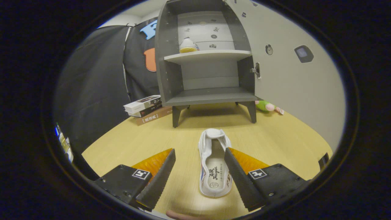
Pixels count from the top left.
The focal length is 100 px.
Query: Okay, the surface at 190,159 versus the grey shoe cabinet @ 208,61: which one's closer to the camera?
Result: The surface at 190,159, it seems.
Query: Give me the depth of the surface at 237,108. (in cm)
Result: About 56.6 cm.
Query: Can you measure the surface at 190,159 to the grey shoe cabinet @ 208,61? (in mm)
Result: Around 499 mm, point to point.
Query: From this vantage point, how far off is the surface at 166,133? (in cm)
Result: It's about 38.0 cm away.
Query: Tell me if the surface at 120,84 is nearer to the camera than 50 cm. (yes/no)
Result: no
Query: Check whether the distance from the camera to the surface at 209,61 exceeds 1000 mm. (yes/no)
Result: no
